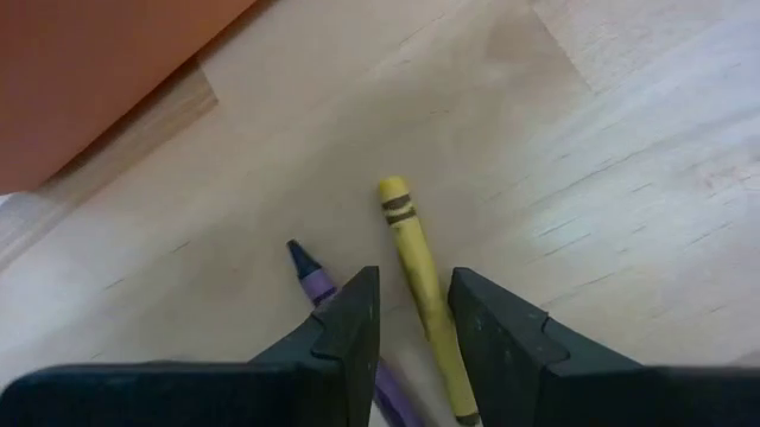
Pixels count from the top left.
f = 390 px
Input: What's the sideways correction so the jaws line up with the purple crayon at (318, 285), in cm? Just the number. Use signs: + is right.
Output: -3.0
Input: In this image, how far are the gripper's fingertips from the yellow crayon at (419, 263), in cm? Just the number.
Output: 0.6
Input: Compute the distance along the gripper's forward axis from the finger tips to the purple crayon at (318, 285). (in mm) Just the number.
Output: 6
